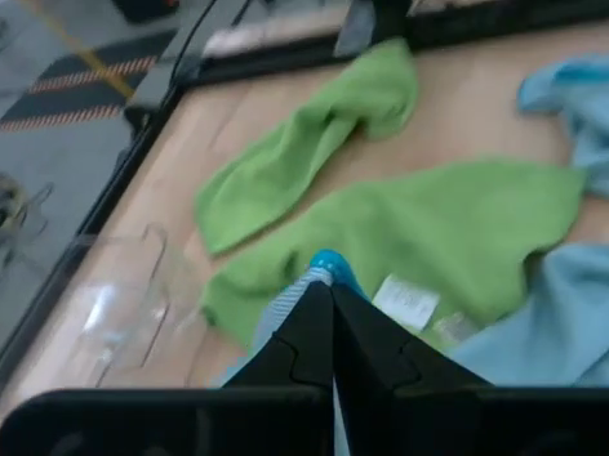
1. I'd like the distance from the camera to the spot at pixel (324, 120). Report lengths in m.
Approximately 0.467 metres.
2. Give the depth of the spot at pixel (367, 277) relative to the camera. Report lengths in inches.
Approximately 13.9 inches.
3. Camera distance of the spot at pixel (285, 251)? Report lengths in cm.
Approximately 36.6 centimetres.
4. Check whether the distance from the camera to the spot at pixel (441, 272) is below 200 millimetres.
No.
